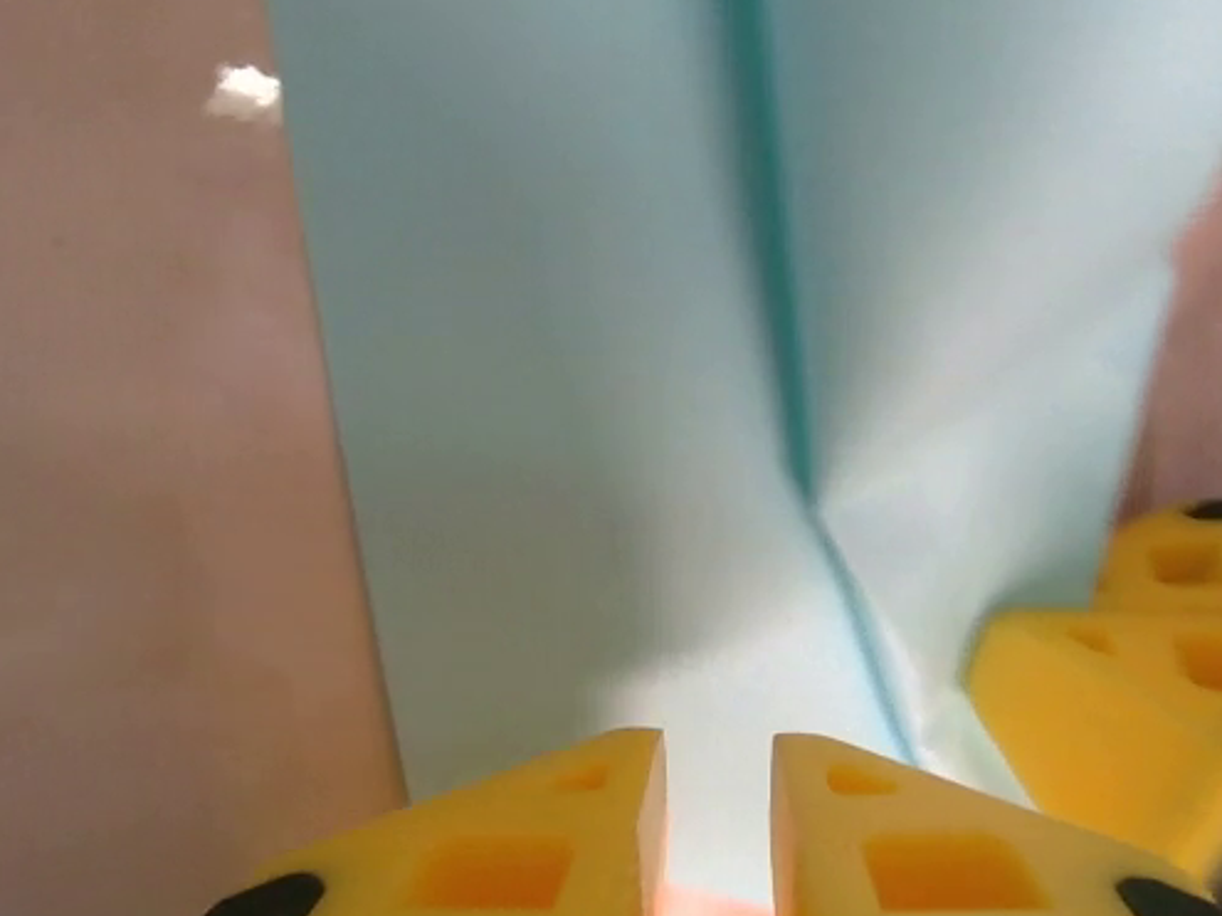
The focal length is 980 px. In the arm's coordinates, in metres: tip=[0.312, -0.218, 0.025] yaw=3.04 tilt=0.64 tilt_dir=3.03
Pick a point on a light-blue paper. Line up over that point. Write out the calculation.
Light-blue paper: pixel (754, 169)
Spot straight below the gripper: (648, 703)
Error right in the picture ≈ 0.013 m
Error up in the picture ≈ 0.055 m
Picture right, in the arm's axes = (cos(yaw), sin(yaw)) = (cos(3.04), sin(3.04)) = (-0.995, 0.101)
Picture up, in the arm's axes = (-sin(yaw), cos(yaw)) = (-0.101, -0.995)
Move = error right × picture right + error up × picture up = 0.013 × (-0.995, 0.101) + 0.055 × (-0.101, -0.995) = (-0.018, -0.053) m
Goal = tip + move = (0.312, -0.218) + (-0.018, -0.053) = (0.294, -0.271) m
Length of the move = √((-0.018)² + (-0.053)²) = 0.056 m
Already lined up (within 0.02 m)? 0.056 ≥ 0.02, so no
